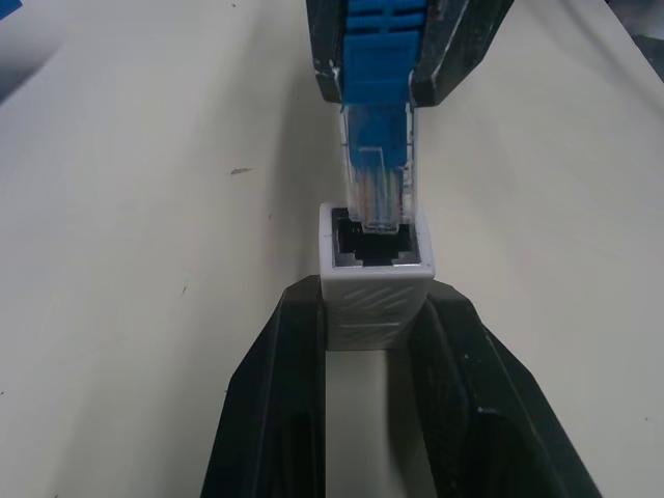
| depth reading for the spot at pixel <322, 309> | 7.6 cm |
| range to the spot at pixel <407, 449> | 8.3 cm |
| d(the spot at pixel <363, 442>, the spot at pixel <247, 219>) | 6.9 cm |
